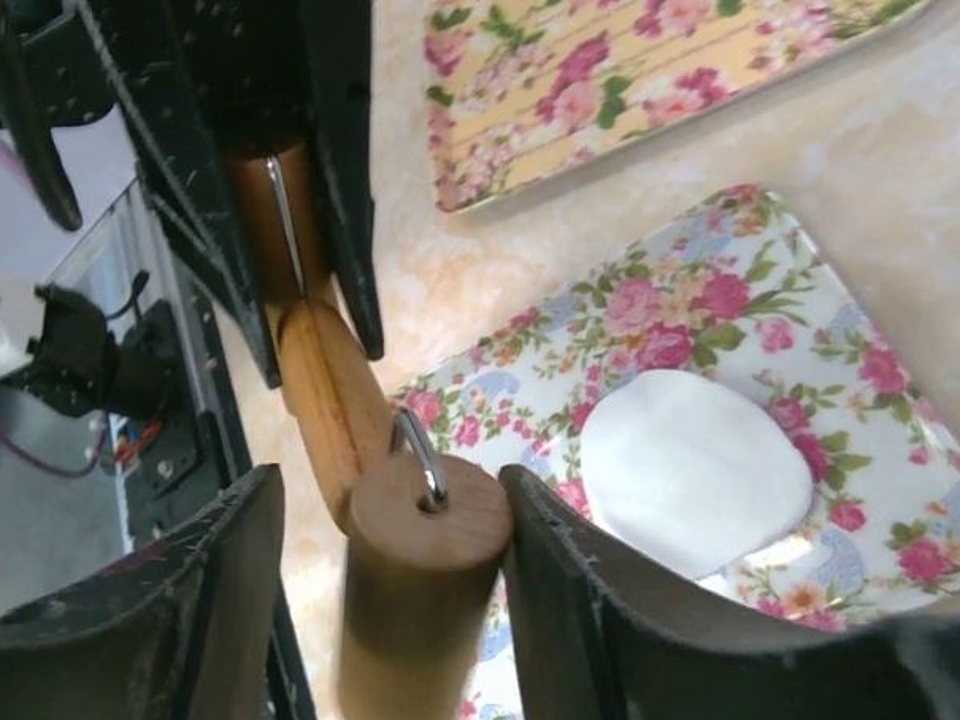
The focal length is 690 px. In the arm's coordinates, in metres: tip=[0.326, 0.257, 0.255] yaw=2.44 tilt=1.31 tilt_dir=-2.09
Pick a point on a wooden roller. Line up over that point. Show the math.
Wooden roller: pixel (426, 547)
Where the gripper would land: (679, 581)
Offset right in the image: about 0.020 m, after correcting for the viewing angle (in raw pixels, the point is left of the landing spot)
Offset up in the image: about -0.019 m, after correcting for the viewing angle (in raw pixels, the point is above the landing spot)
Image right, in the arm's axes = (cos(yaw), sin(yaw)) = (cos(2.44), sin(2.44)) = (-0.764, 0.645)
Image up, in the arm's axes = (-sin(yaw), cos(yaw)) = (-0.645, -0.764)
Move = offset right * image right + offset up * image up = 0.020 * (-0.764, 0.645) + (-0.019) * (-0.645, -0.764) = (-0.003, 0.027) m
Target = tip + move = (0.326, 0.257) + (-0.003, 0.027) = (0.323, 0.284) m
Length of the move = sqrt((-0.003)^2 + 0.027^2) = 0.027 m
Lined up to begin with (within 0.02 m)? 0.027 >= 0.02, so no
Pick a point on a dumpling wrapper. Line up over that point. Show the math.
Dumpling wrapper: pixel (697, 476)
Where the gripper would land: (679, 581)
Offset right in the image: about 0.017 m
Offset up in the image: about 0.047 m
Image right, in the arm's axes = (cos(yaw), sin(yaw)) = (cos(2.44), sin(2.44)) = (-0.764, 0.645)
Image up, in the arm's axes = (-sin(yaw), cos(yaw)) = (-0.645, -0.764)
Move = offset right * image right + offset up * image up = 0.017 * (-0.764, 0.645) + 0.047 * (-0.645, -0.764) = (-0.043, -0.025) m
Target = tip + move = (0.326, 0.257) + (-0.043, -0.025) = (0.283, 0.232) m
Length of the move = sqrt((-0.043)^2 + (-0.025)^2) = 0.050 m
Lined up to begin with (within 0.02 m)? 0.050 >= 0.02, so no
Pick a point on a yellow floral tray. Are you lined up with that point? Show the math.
Yellow floral tray: pixel (565, 78)
Where the gripper would land: (679, 581)
Offset right in the image: about -0.024 m
Offset up in the image: about 0.326 m
Image right, in the arm's axes = (cos(yaw), sin(yaw)) = (cos(2.44), sin(2.44)) = (-0.764, 0.645)
Image up, in the arm's axes = (-sin(yaw), cos(yaw)) = (-0.645, -0.764)
Move = offset right * image right + offset up * image up = -0.024 * (-0.764, 0.645) + 0.326 * (-0.645, -0.764) = (-0.192, -0.265) m
Target = tip + move = (0.326, 0.257) + (-0.192, -0.265) = (0.134, -0.008) m
Length of the move = sqrt((-0.192)^2 + (-0.265)^2) = 0.327 m
Lined up (within 0.02 m)? 0.327 >= 0.02, so no
